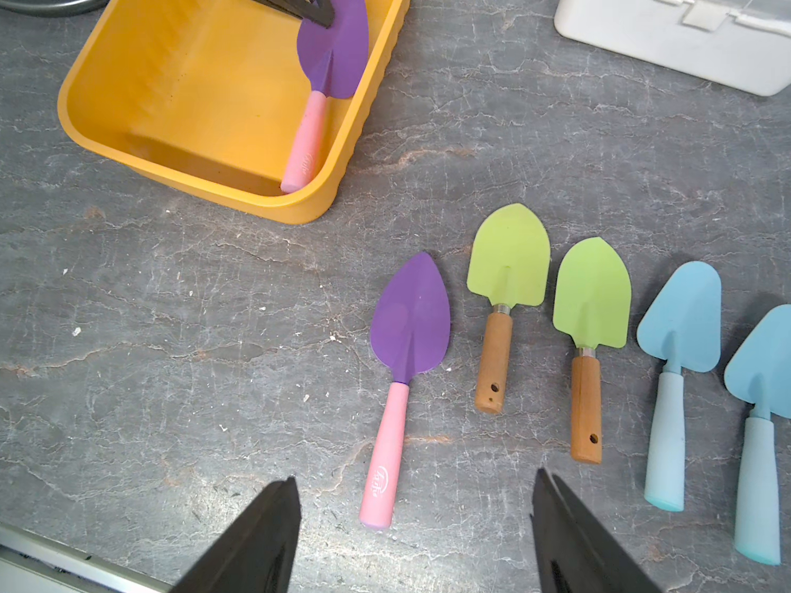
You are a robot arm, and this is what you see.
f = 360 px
Query: To get my fingers lined up with the pink handle at (382, 476), which way and how far do I move sideways? (Unit: cm)
Result: 2.2cm left.
Query: Hey, is the purple shovel at (411, 324) within 40cm of your fingertips right now? Answer yes or no.
Result: Yes.
Query: How far does the hand need to go straight ahead to be even with the pink handle at (382, 476)? (Unit: cm)
Result: 12.8cm.
